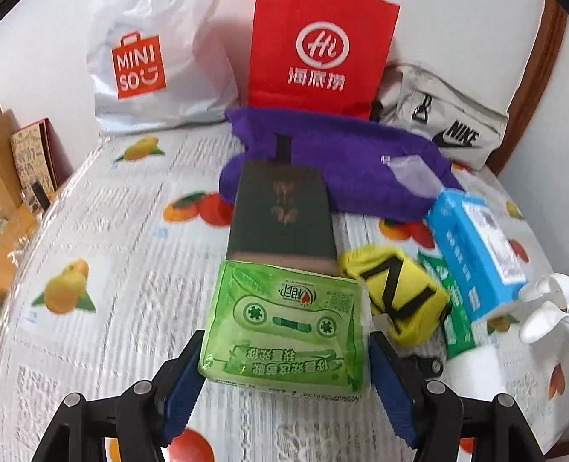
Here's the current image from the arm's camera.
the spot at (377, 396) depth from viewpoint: 169 mm.
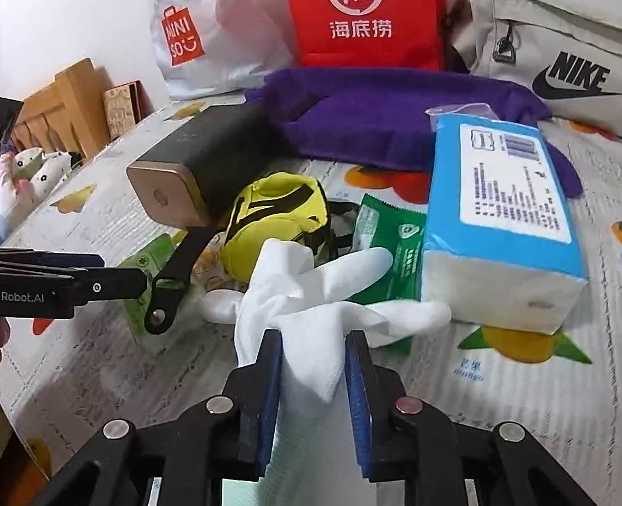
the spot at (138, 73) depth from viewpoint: 762 mm.
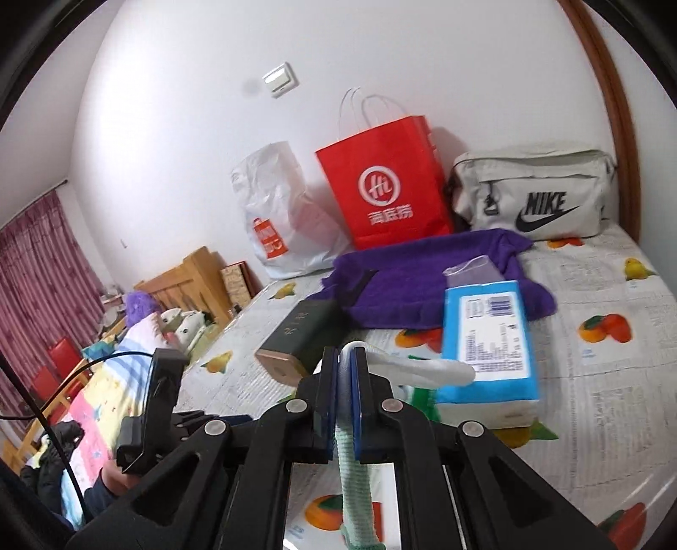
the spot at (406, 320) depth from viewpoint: 345 mm.
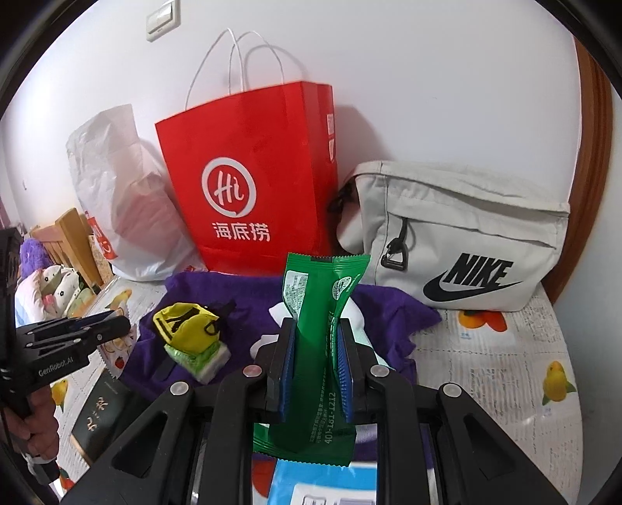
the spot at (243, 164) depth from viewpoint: 257 mm.
